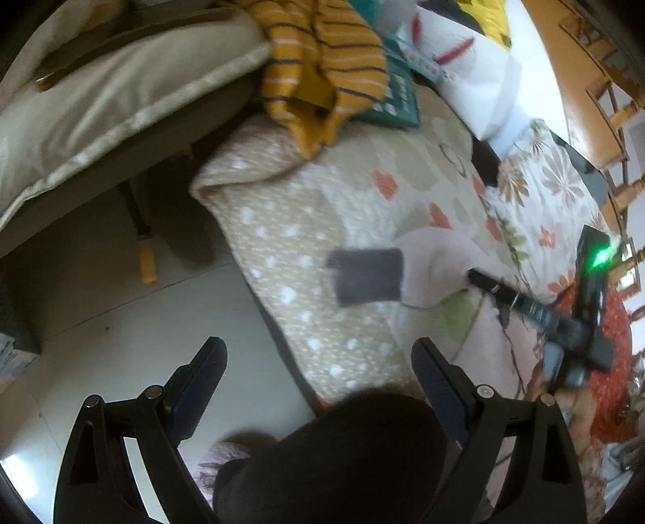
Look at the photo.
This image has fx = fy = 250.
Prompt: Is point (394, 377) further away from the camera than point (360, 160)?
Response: no

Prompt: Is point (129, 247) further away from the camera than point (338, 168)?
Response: yes

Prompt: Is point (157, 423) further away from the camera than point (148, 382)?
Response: no

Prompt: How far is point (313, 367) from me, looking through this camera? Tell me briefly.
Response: Approximately 24.2cm.

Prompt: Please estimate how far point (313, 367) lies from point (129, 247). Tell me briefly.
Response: My estimate is 44.9cm.

